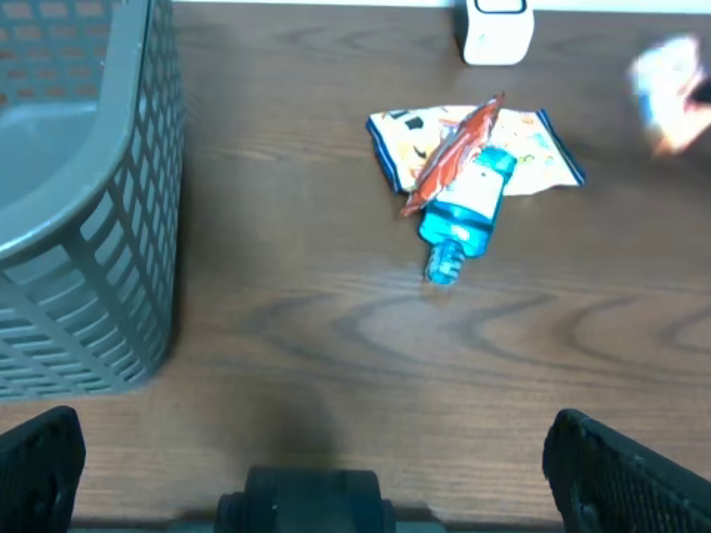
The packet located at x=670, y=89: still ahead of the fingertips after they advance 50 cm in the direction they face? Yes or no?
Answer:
No
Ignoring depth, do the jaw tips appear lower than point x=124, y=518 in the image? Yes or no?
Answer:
No
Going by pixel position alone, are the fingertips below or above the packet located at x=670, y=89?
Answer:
Below
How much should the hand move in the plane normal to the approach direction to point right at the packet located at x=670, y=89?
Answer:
28.6 cm to the right, 3.2 cm up
